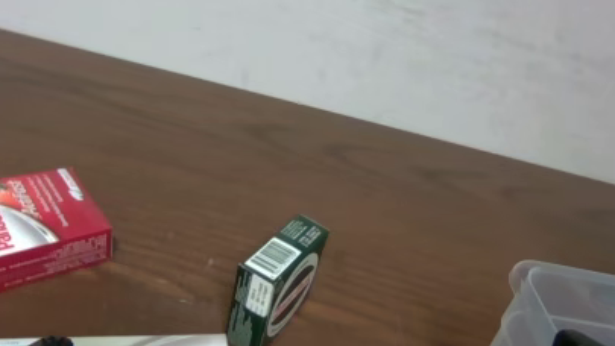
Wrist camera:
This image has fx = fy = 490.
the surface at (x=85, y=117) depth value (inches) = 18
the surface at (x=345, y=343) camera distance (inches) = 12
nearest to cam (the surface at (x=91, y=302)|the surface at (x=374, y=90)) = surface at (x=91, y=302)
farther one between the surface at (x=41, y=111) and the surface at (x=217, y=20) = surface at (x=217, y=20)
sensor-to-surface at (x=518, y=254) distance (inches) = 18
